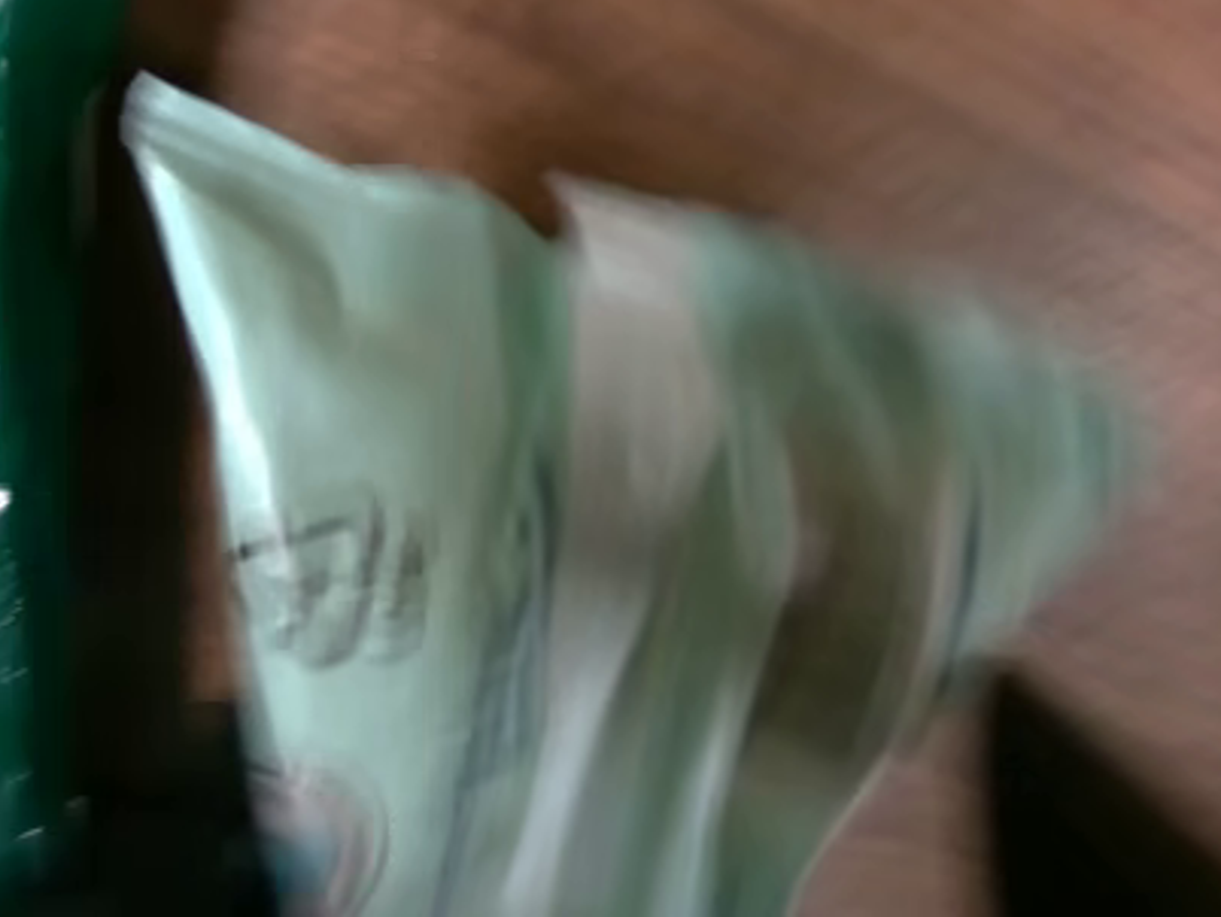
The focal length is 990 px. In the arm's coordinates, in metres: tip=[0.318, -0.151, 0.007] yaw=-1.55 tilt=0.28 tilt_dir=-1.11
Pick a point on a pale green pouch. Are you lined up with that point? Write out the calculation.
Pale green pouch: pixel (660, 487)
Spot straight below the gripper: (629, 650)
Error right in the image ≈ 0.003 m
Error up in the image ≈ 0.018 m
Image right, in the arm's axes = (cos(yaw), sin(yaw)) = (cos(-1.55), sin(-1.55)) = (0.021, -1.000)
Image up, in the arm's axes = (-sin(yaw), cos(yaw)) = (1.000, 0.021)
Move = error right · image right + error up · image up = 0.003 · (0.021, -1.000) + 0.018 · (1.000, 0.021) = (0.018, -0.003) m
New position = tip + move = (0.318, -0.151) + (0.018, -0.003) = (0.336, -0.154) m
Length of the move = √(0.018² + (-0.003)²) = 0.018 m
Lined up (within 0.02 m)? 0.018 < 0.02, so yes
